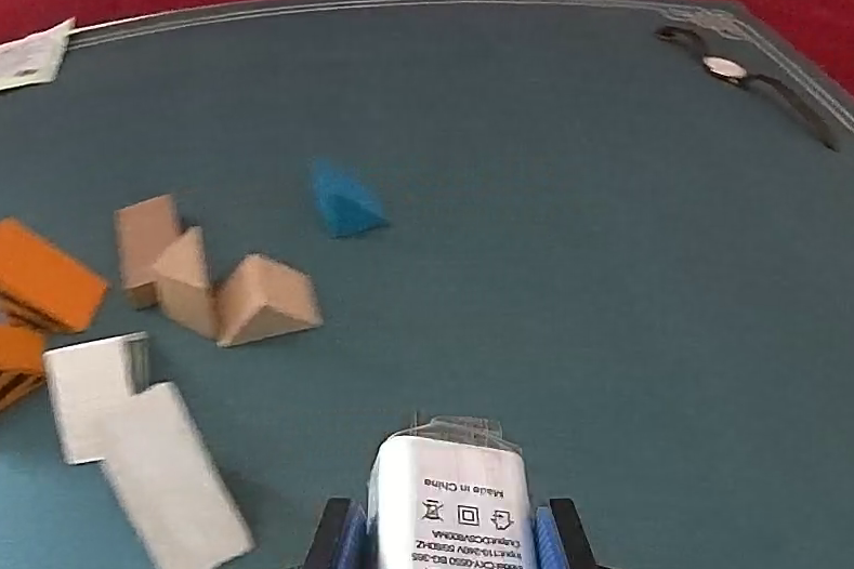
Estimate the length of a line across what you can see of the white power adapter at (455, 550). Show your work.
True span: about 2.7 cm
Edge pixels: (373, 549), (534, 552)
Span in the image = sqrt((534 - 373)^2 + (552 - 549)^2) = 161 px
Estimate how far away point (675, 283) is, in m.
0.286
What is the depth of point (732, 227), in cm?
31.8
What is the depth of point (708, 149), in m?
0.368
